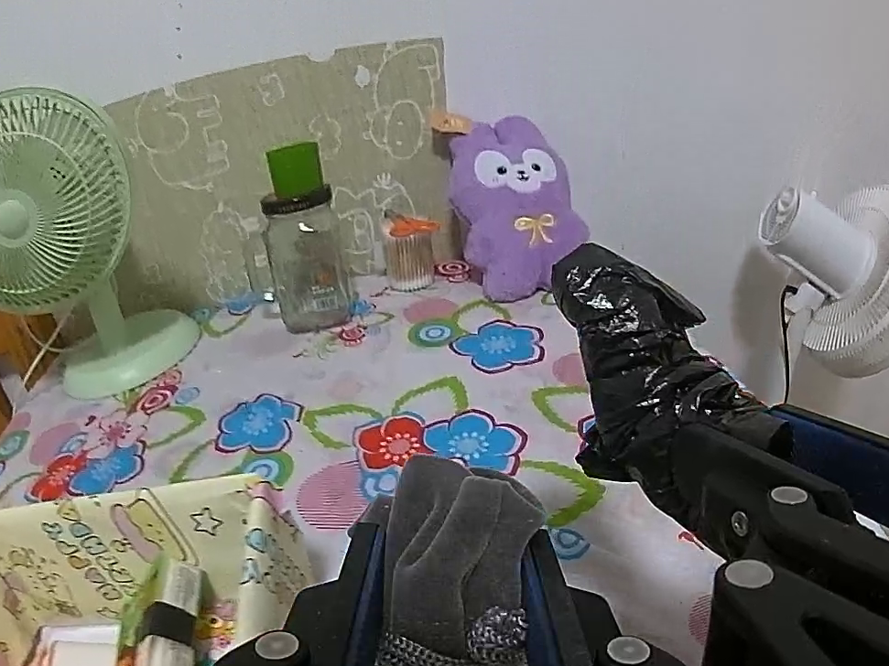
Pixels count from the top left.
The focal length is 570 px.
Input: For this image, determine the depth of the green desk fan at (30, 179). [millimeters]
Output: 345 mm.
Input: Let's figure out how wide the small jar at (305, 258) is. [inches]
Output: 2.9 in.
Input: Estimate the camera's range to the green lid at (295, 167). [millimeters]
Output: 489 mm.
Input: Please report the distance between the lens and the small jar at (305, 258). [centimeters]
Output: 52.3 cm.
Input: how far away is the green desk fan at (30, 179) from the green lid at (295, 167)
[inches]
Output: 9.8 in.
